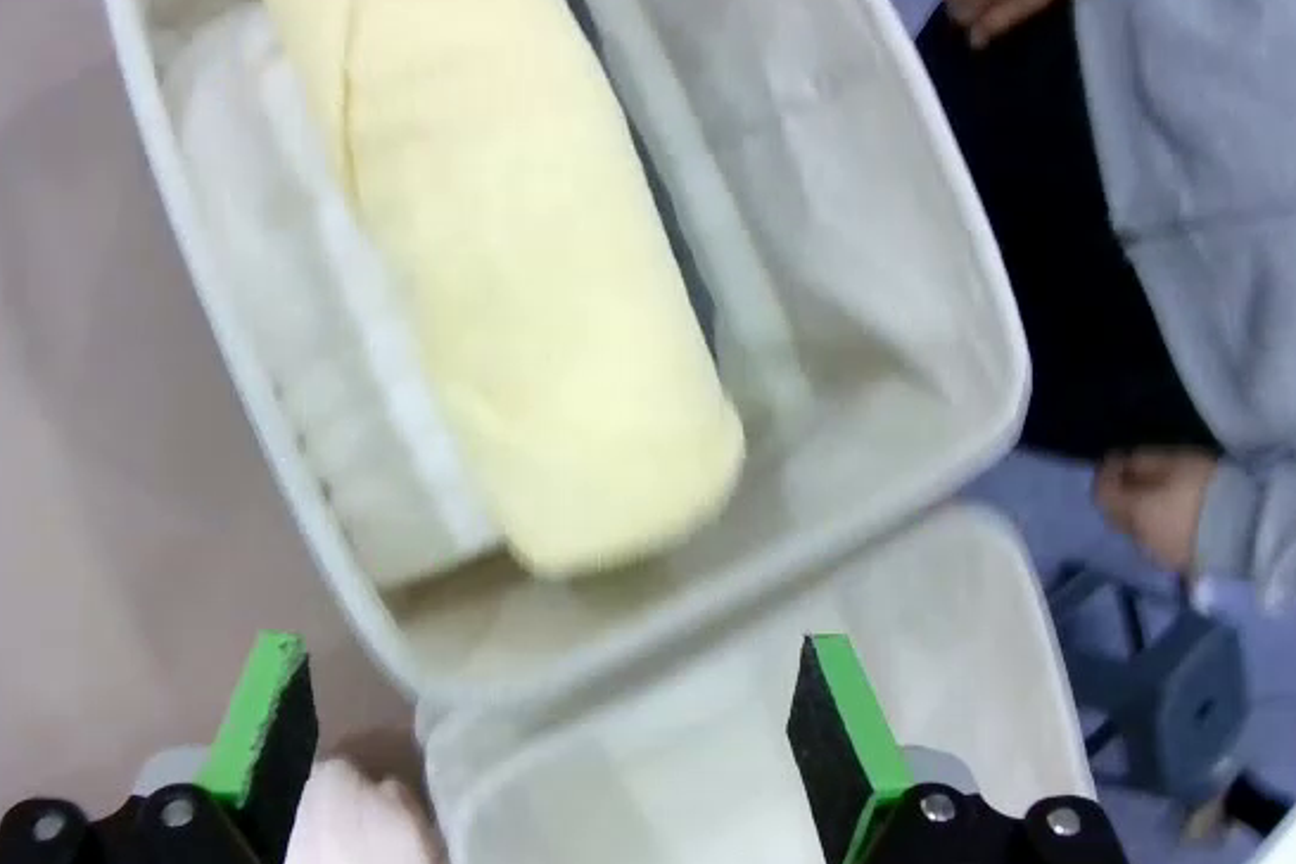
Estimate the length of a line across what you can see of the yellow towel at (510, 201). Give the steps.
Actual size ≈ 7.7 cm
Opposite edges: (380, 258), (635, 147)
Apparent size = √((635 − 380)² + (258 − 147)²) = 278 px
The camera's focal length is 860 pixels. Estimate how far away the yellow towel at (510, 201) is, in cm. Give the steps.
Distance = focal length × actual size / apparent size = 860 × 7.7 / 278 = 23.8 cm
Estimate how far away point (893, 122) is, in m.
0.26
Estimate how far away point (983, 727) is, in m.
0.33
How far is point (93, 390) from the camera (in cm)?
31.3
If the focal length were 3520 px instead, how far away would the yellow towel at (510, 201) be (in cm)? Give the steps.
Distance = focal length × actual size / apparent size = 3520 × 7.7 / 278 = 97.5 cm
